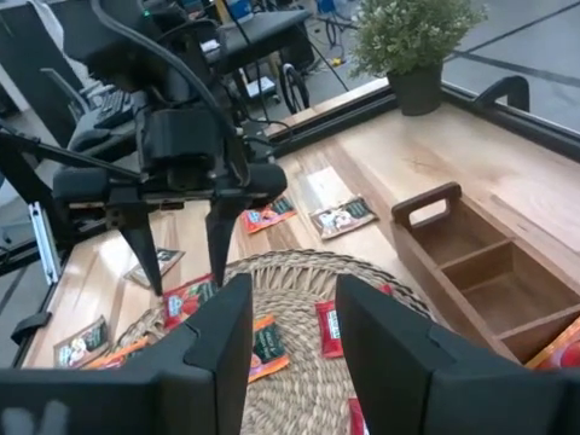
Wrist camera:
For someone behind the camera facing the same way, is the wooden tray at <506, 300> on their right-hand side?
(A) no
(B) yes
B
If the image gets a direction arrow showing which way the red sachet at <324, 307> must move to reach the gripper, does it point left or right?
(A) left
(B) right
A
